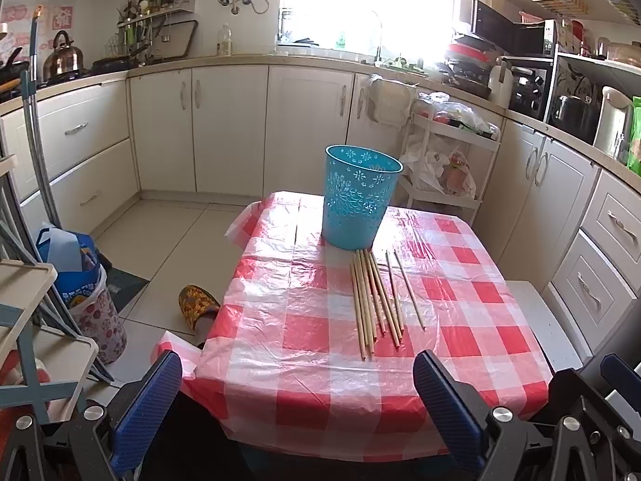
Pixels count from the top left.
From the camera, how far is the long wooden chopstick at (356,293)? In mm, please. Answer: 414 mm
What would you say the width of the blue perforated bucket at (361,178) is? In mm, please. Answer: 108 mm
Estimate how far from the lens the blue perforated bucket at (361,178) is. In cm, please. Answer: 40.8 cm
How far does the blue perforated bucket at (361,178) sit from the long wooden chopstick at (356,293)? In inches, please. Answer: 6.8 in
